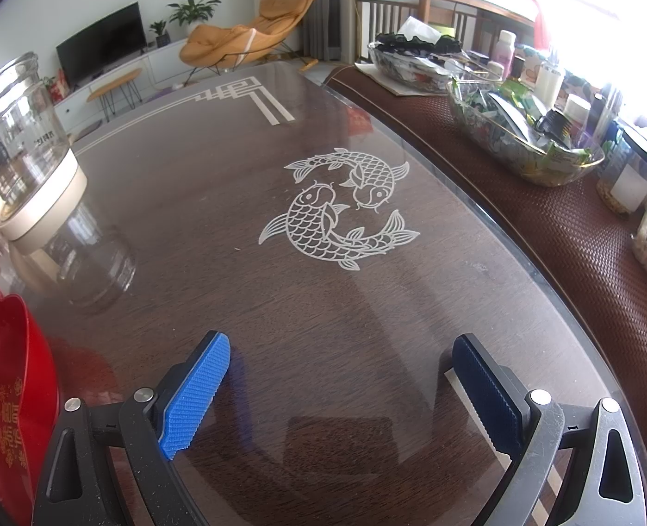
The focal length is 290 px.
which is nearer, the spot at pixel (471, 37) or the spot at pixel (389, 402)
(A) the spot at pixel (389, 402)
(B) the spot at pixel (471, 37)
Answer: (A) the spot at pixel (389, 402)
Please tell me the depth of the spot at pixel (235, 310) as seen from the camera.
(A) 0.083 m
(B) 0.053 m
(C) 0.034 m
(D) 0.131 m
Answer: (D) 0.131 m
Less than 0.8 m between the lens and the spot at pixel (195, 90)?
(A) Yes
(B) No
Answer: (A) Yes
